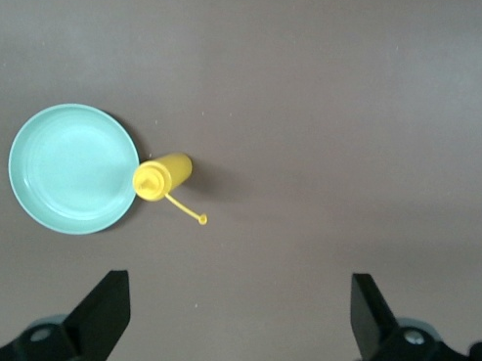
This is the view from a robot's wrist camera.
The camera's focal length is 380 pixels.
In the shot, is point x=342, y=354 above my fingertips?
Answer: No.
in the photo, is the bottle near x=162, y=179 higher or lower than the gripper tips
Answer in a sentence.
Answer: The bottle near x=162, y=179 is higher in the photo.
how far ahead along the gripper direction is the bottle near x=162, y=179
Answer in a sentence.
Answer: The remaining forward travel before the fingers are even with the bottle near x=162, y=179 is 0.285 m.
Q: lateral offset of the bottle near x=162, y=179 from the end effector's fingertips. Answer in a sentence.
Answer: The left/right displacement of the bottle near x=162, y=179 relative to the tool tip is 0.112 m to the left.
